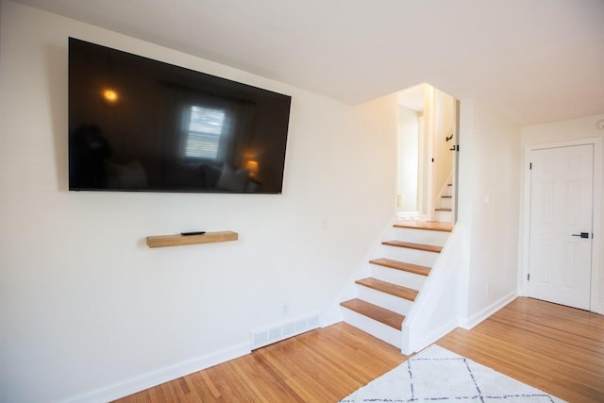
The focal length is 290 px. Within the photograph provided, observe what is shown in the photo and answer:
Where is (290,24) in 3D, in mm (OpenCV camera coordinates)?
(-69, -1044, 1678)

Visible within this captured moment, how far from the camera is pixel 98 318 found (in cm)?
181

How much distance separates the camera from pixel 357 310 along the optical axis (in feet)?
9.57

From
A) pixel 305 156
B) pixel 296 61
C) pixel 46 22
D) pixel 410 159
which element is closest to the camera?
pixel 46 22

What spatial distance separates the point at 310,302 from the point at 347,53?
7.35ft

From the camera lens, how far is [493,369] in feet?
7.38

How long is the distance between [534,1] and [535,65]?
92cm

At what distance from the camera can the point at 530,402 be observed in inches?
73.8

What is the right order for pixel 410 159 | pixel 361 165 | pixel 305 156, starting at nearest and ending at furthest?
1. pixel 305 156
2. pixel 361 165
3. pixel 410 159

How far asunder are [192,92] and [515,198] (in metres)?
4.20

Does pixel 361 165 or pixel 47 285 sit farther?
pixel 361 165

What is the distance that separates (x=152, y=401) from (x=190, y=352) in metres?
0.37

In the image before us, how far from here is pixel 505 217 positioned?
3613 millimetres

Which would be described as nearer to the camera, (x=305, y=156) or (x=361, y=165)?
(x=305, y=156)

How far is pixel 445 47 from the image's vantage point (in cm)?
191

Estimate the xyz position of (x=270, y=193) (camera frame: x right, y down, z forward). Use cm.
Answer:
(-27, -7, 246)

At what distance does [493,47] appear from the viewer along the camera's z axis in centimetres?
190

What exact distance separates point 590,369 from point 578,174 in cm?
244

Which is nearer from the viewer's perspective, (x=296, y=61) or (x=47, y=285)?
(x=47, y=285)

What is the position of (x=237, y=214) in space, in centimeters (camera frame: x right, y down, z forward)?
(-53, 11, 235)

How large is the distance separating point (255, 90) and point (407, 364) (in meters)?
2.48

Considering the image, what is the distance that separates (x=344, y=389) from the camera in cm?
201

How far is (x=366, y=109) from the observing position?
3268 millimetres
